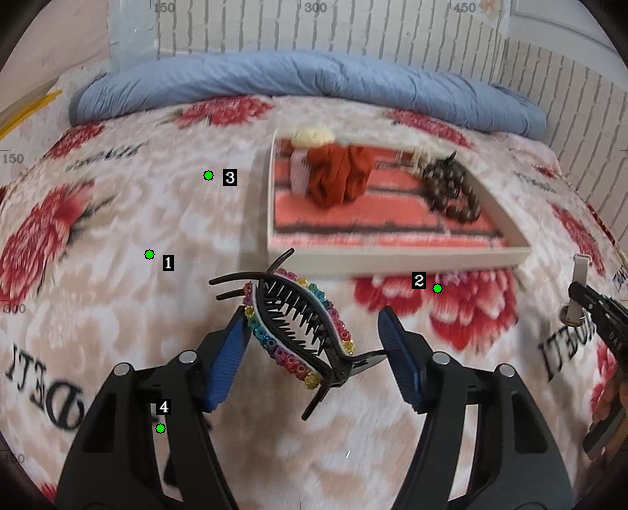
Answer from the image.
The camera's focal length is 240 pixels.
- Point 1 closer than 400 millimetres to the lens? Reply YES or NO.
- YES
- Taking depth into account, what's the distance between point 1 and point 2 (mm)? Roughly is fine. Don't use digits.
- Two hundred seventy-seven millimetres
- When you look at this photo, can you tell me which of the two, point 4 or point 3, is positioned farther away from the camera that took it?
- Point 3
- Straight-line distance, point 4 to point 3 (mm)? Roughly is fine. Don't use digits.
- Two hundred eighty-two millimetres
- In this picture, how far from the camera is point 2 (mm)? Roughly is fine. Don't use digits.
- Two hundred nine millimetres
